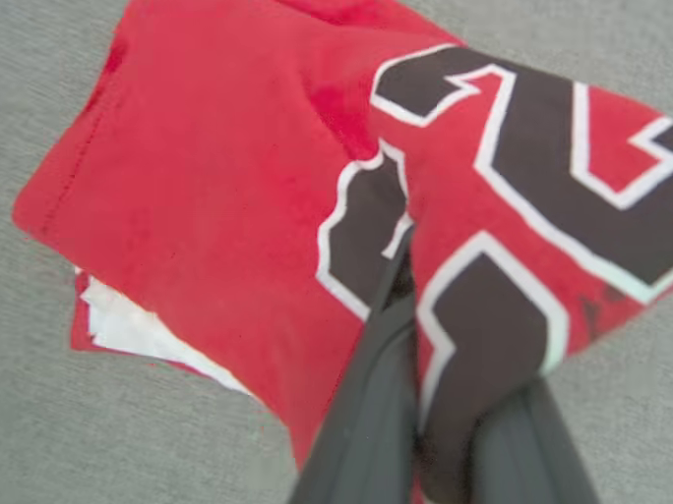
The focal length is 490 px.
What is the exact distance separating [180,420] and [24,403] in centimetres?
6.1

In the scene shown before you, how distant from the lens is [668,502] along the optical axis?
23.1cm

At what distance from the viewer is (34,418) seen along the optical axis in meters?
0.224

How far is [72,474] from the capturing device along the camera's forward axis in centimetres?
22.7

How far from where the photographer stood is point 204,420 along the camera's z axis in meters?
0.224

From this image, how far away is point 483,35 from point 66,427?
9.88 inches

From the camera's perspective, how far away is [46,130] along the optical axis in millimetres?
214

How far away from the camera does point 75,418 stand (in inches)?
8.82

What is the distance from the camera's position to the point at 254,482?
0.743 feet

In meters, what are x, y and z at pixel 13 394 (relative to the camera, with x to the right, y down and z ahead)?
(-0.128, 0.056, 0.224)

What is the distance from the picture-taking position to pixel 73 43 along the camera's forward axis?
21.3 centimetres

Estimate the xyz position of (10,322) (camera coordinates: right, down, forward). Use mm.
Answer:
(-128, 27, 220)

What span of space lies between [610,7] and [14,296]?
1.008 feet

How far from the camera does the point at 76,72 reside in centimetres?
21.4

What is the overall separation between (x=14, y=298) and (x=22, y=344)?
1.9 centimetres

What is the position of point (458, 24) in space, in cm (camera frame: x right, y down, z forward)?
(5.7, -11.1, 21.8)

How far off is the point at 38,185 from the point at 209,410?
0.112 meters
